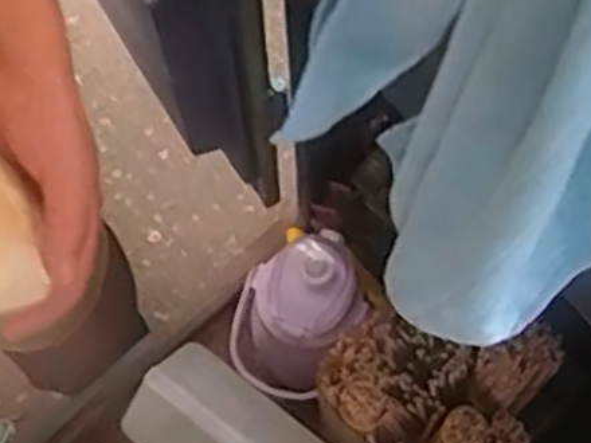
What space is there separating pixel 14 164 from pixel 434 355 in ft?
0.873

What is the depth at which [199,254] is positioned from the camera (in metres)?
1.148

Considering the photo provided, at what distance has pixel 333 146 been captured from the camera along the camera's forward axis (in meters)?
0.748

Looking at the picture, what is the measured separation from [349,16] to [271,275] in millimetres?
431

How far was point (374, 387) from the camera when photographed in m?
0.569

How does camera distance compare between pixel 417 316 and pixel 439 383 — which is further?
pixel 439 383

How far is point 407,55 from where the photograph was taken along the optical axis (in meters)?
0.345

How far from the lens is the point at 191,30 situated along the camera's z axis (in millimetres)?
635

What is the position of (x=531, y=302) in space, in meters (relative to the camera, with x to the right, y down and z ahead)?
(0.090, 0.031, 0.356)

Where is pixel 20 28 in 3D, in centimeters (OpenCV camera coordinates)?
(-12.4, -8.6, 44.8)

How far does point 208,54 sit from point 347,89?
327mm

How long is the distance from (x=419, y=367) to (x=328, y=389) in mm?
59

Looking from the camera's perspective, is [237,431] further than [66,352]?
No

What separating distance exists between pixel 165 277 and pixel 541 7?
3.193ft

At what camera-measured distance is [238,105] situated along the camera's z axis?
0.710m

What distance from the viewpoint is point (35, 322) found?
0.442 m

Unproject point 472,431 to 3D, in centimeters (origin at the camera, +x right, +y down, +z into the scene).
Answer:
(10.5, 12.5, 55.0)

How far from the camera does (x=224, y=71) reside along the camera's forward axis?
671 millimetres

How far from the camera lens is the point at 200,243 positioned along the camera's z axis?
115.7 centimetres

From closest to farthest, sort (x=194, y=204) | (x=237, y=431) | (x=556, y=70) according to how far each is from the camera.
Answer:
(x=556, y=70)
(x=237, y=431)
(x=194, y=204)

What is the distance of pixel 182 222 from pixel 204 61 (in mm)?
524

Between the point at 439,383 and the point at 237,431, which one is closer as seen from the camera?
the point at 439,383

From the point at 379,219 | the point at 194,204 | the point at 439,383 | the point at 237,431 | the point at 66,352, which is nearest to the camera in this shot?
the point at 439,383
